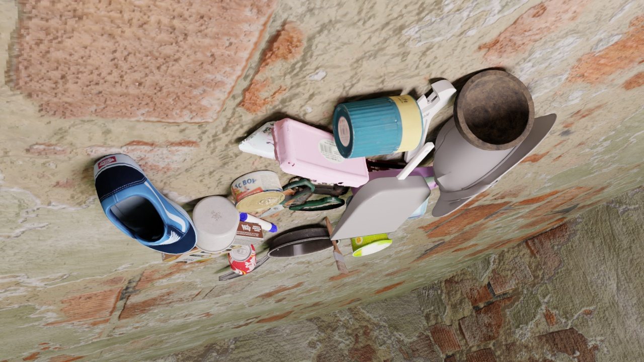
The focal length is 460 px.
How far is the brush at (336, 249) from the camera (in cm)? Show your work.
Edges: (325, 216), (344, 273)
True span parallel to the image plane: about 14.0 cm
Span in pixels = sqrt((344 - 325)^2 + (273 - 216)^2) = 60 px
Depth = focal length * true span / span in pixels = 460 * 14.0 / 60 = 107.3 cm
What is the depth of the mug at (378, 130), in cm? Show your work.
Edges: (333, 132), (422, 119)
True span parallel to the image plane: about 13.2 cm
Span in pixels = sqrt((422 - 333)^2 + (132 - 119)^2) = 90 px
Depth = focal length * true span / span in pixels = 460 * 13.2 / 90 = 67.5 cm
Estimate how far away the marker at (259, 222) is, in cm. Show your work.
Edges: (239, 215), (277, 229)
True span parallel to the image plane: about 8.6 cm
Span in pixels = sqrt((277 - 239)^2 + (229 - 215)^2) = 40 px
Depth = focal length * true span / span in pixels = 460 * 8.6 / 40 = 98.9 cm
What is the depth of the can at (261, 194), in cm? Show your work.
Edges: (233, 200), (280, 184)
True span parallel to the image plane: about 8.6 cm
Span in pixels = sqrt((280 - 233)^2 + (200 - 184)^2) = 50 px
Depth = focal length * true span / span in pixels = 460 * 8.6 / 50 = 79.1 cm
